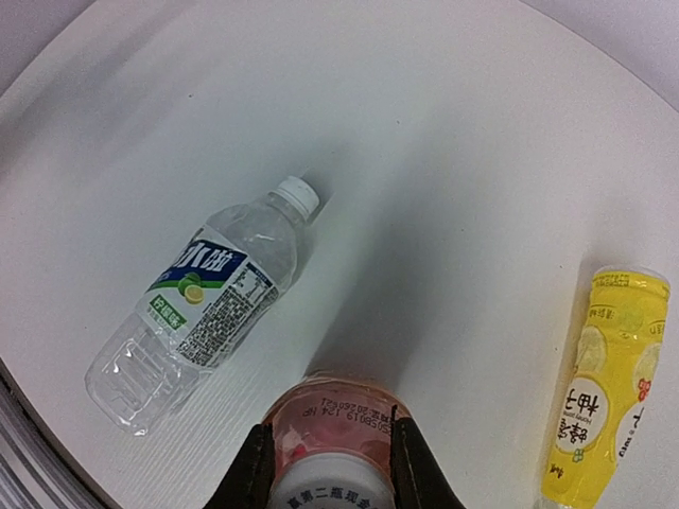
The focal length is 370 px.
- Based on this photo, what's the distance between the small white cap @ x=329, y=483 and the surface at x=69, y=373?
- It's about 28.7 cm.
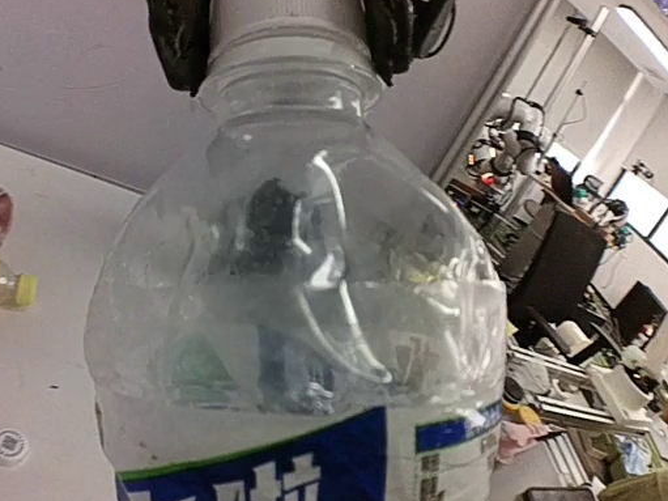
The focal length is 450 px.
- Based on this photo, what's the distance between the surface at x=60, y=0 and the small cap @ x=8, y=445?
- It's about 58.7 cm.
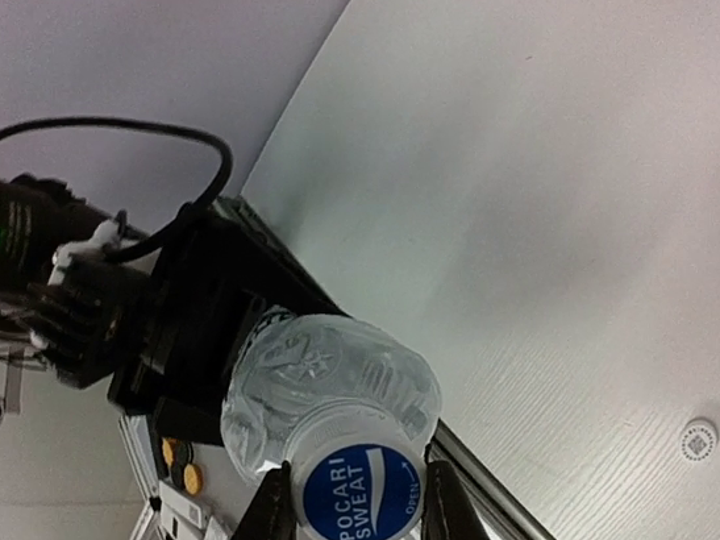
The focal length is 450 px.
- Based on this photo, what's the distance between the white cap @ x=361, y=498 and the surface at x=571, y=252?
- It's about 31.3 cm.
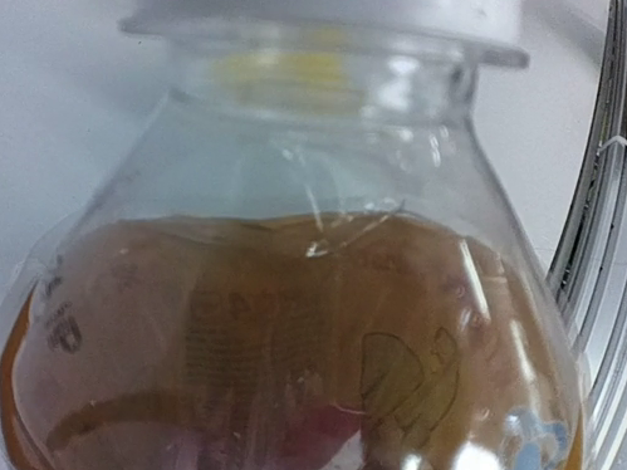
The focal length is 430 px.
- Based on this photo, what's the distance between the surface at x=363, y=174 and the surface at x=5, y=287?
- It's about 27.2 cm.
